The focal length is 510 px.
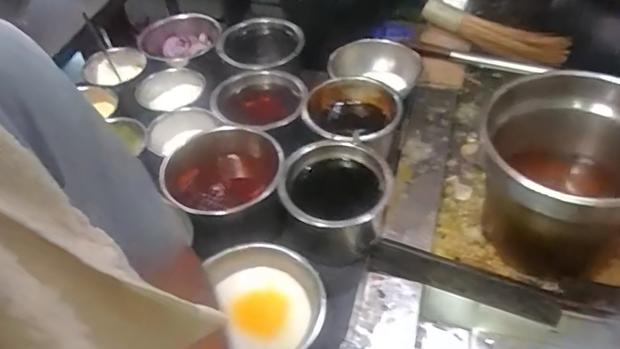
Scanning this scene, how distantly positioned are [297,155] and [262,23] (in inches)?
15.61

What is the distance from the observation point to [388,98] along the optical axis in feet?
2.85

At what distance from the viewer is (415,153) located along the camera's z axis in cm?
89.6

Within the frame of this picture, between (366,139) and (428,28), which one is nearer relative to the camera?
(366,139)

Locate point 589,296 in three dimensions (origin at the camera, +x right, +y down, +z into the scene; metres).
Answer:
(0.372, 0.163, 0.683)

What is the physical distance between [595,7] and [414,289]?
0.81m

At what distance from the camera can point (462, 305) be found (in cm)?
70.1

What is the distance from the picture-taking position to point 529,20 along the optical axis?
131.9cm

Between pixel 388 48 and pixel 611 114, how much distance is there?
0.45 m

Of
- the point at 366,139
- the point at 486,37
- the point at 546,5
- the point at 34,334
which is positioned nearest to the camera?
the point at 34,334

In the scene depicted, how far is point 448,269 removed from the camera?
709mm

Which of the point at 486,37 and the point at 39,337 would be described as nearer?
the point at 39,337

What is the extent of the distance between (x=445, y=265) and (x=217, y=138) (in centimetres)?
39.7

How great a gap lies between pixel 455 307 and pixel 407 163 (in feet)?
0.89

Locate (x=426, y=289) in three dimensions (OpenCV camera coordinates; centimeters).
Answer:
(16.2, 15.9, 71.4)

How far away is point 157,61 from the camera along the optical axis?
100.9 centimetres

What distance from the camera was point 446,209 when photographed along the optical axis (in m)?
0.84

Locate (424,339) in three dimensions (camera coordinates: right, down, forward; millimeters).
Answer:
(156, 225, 701)

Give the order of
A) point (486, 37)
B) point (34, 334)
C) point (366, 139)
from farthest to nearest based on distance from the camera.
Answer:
point (486, 37), point (366, 139), point (34, 334)

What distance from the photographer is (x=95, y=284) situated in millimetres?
219

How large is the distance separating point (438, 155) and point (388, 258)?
9.61 inches

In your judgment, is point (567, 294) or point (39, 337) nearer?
point (39, 337)

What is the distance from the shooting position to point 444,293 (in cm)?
70.9
